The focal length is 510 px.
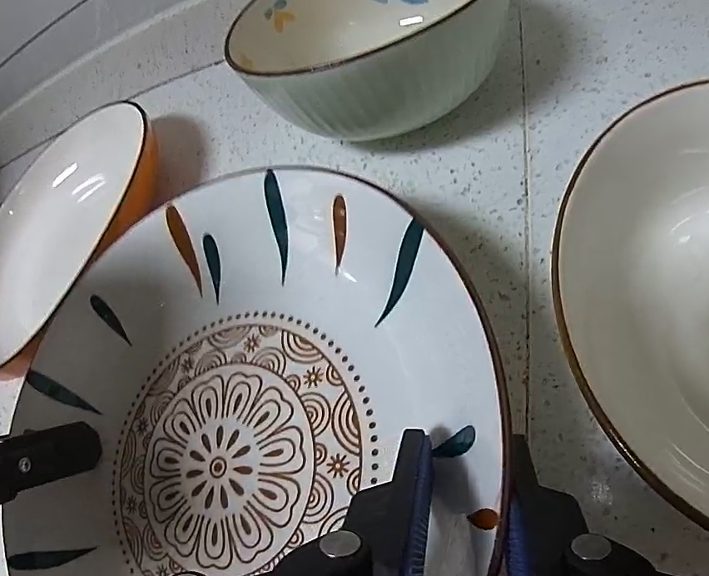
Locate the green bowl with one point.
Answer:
(370, 65)

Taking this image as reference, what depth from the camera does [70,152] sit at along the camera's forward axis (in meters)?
0.29

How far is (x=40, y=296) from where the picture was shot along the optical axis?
0.864 feet

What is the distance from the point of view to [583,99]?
171 mm

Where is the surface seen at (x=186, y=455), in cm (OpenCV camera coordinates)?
(-5.9, 5.5, 16.4)

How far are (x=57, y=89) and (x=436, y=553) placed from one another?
42.3 centimetres

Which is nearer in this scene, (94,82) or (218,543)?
(218,543)

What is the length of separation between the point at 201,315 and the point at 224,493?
64 millimetres

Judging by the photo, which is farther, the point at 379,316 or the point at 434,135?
the point at 434,135

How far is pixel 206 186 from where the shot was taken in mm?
174

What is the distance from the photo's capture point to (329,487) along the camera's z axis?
0.455 ft

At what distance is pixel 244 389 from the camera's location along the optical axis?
0.17 m

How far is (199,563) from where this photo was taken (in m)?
0.14

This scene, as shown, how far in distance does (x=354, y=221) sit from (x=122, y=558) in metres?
0.14

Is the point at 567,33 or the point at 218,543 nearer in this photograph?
the point at 218,543

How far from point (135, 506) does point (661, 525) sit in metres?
0.17

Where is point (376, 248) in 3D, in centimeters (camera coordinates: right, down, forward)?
(0.6, -1.1, 14.6)

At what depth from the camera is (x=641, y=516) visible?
0.10 metres
